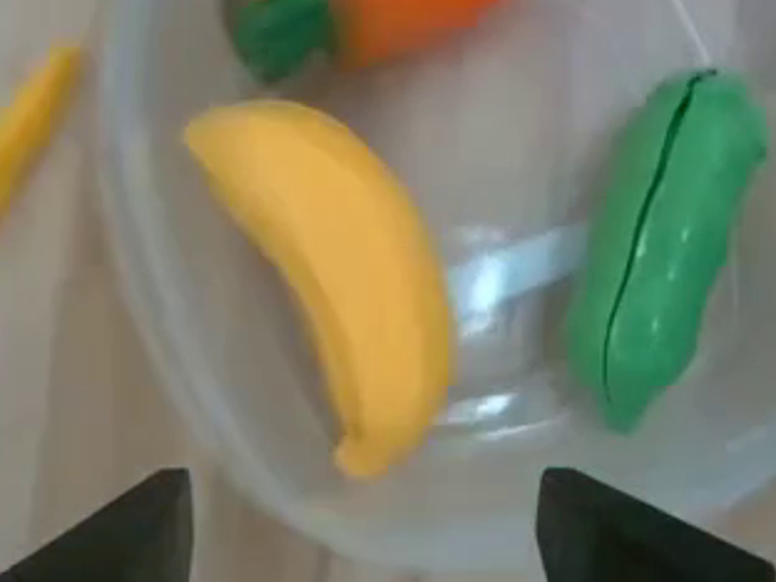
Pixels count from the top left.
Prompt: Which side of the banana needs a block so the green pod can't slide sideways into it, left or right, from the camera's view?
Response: right

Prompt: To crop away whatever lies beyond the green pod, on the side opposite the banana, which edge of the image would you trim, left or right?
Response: right

